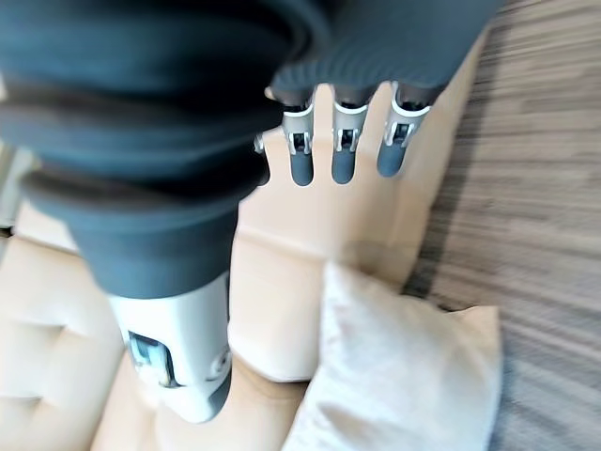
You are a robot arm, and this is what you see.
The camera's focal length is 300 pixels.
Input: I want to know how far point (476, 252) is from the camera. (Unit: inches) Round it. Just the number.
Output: 24
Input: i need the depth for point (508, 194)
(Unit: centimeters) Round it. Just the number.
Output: 60
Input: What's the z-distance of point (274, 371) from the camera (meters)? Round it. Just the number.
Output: 0.43
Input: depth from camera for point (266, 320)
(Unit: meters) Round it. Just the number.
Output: 0.44
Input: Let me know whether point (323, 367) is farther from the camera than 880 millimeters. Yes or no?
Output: no
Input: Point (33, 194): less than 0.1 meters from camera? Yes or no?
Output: yes
